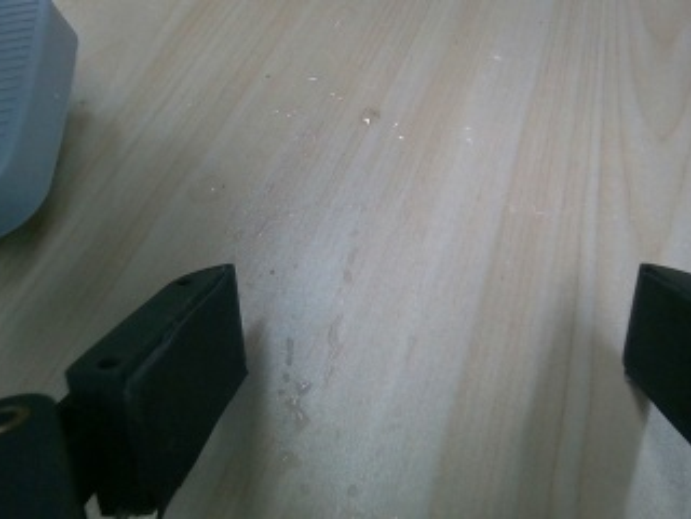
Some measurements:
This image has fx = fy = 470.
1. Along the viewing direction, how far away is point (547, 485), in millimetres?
87 mm
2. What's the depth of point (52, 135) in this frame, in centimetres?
10.6 cm
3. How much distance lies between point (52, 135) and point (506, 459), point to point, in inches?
4.6 in
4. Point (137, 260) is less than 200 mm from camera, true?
yep
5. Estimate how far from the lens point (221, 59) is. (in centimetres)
15.1 cm
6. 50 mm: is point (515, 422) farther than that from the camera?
yep
